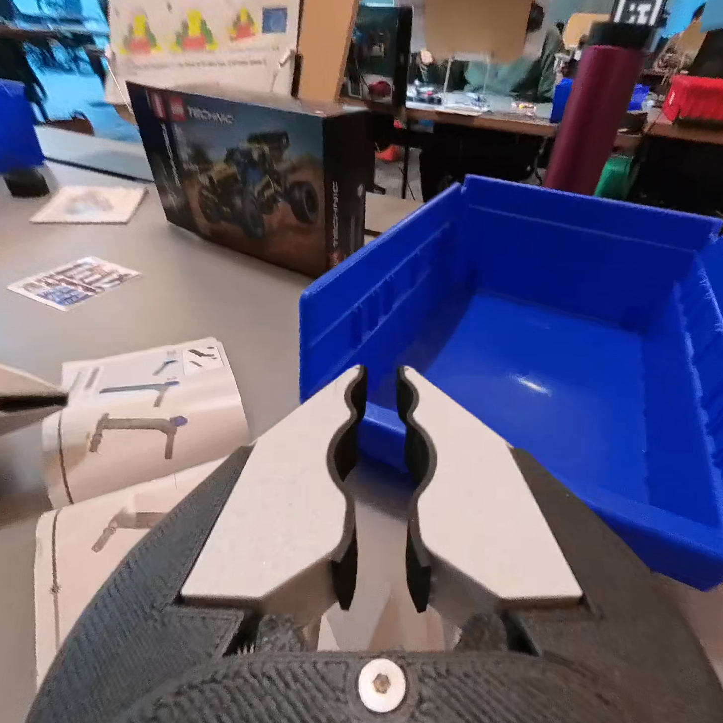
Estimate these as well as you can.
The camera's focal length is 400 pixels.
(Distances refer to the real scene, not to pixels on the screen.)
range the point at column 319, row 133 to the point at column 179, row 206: 235mm
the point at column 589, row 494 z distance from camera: 165mm
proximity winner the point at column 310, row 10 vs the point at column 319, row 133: the point at column 319, row 133
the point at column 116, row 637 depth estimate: 55mm
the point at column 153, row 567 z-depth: 66mm
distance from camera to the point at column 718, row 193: 1545mm
